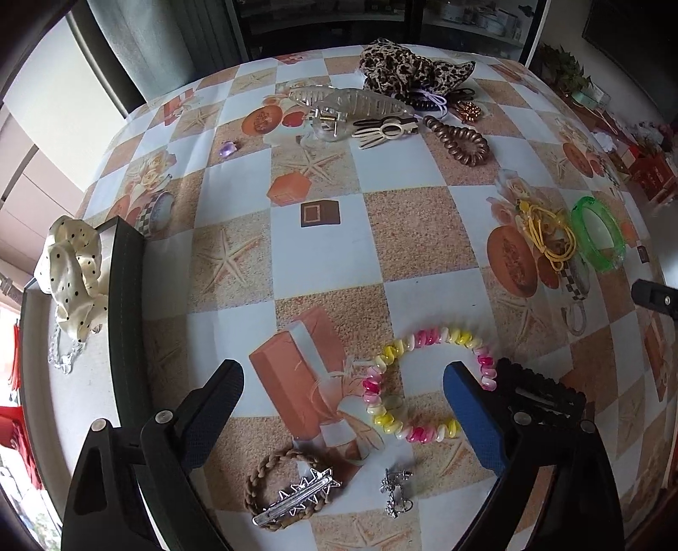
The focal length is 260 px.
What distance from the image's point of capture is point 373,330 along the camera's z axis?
0.468ft

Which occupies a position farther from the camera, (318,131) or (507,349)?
(318,131)

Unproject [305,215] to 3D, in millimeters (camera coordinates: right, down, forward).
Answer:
(-24, -49, 167)

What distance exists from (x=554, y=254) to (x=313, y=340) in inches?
6.97

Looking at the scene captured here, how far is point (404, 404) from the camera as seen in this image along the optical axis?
0.423ft

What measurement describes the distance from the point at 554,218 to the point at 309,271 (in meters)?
0.20

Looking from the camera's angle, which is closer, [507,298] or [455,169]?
[507,298]

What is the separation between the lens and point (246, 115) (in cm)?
21.3

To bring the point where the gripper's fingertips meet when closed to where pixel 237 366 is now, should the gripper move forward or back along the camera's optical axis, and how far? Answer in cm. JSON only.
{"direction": "back", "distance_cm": 3.1}

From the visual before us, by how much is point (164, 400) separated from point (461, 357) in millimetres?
189

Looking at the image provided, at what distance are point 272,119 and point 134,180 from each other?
163 mm

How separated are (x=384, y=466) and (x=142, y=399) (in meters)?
0.16

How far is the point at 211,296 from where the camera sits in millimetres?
153

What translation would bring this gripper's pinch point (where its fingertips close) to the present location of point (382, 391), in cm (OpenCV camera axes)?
(2.2, 2.0, 0.1)

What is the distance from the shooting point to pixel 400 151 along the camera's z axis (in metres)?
0.18

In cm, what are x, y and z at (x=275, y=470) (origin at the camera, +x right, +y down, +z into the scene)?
(-3.8, 10.2, 11.9)

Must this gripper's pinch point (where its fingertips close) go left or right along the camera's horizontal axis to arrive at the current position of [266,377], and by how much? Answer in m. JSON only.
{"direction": "left", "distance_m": 0.042}

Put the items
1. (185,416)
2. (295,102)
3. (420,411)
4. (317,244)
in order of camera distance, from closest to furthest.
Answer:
(185,416)
(420,411)
(317,244)
(295,102)

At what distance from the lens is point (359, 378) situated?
0.14 meters

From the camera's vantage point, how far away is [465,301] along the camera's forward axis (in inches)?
5.70

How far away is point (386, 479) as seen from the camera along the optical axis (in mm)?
114

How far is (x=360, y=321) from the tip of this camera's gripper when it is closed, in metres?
0.02

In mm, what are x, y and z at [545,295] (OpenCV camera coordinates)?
(142, 4, 142)

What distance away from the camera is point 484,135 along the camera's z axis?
19.1 centimetres

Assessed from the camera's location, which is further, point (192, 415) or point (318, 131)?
point (318, 131)

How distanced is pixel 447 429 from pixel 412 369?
0.135ft

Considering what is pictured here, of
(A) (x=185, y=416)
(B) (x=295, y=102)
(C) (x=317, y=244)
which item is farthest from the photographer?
(B) (x=295, y=102)
